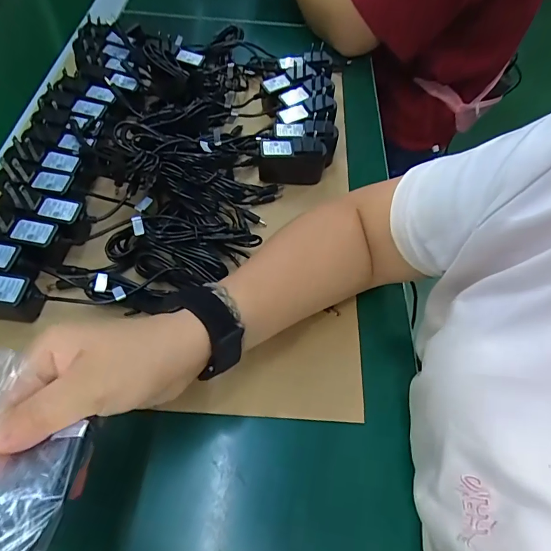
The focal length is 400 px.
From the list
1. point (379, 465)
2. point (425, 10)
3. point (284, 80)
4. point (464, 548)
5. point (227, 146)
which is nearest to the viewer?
point (464, 548)

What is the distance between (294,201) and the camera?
0.444 meters

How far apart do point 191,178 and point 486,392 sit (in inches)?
12.54

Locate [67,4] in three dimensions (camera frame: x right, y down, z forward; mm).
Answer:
(-670, -873, 1286)

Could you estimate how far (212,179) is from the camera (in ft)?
1.289

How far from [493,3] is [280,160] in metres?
0.426

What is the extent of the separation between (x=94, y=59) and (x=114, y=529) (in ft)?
1.604

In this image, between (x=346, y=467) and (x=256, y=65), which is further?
(x=256, y=65)

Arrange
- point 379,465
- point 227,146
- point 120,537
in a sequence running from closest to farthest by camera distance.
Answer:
point 120,537, point 379,465, point 227,146

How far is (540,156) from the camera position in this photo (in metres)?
0.202

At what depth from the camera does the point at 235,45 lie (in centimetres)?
55.3

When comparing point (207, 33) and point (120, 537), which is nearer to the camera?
point (120, 537)

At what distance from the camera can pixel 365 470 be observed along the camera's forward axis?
14.16 inches

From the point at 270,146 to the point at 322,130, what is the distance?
0.213 feet

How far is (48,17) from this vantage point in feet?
3.743

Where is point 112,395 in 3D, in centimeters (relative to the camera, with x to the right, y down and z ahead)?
(-8.2, 6.0, 20.1)

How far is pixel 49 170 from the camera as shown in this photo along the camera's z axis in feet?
1.288

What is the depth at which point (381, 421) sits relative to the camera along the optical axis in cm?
36.4

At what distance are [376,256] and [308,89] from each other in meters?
0.265

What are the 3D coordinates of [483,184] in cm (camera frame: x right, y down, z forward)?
(12.2, -5.4, 23.5)

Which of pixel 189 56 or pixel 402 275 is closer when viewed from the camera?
pixel 402 275

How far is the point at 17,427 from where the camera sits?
185 mm

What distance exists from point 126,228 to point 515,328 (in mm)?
323
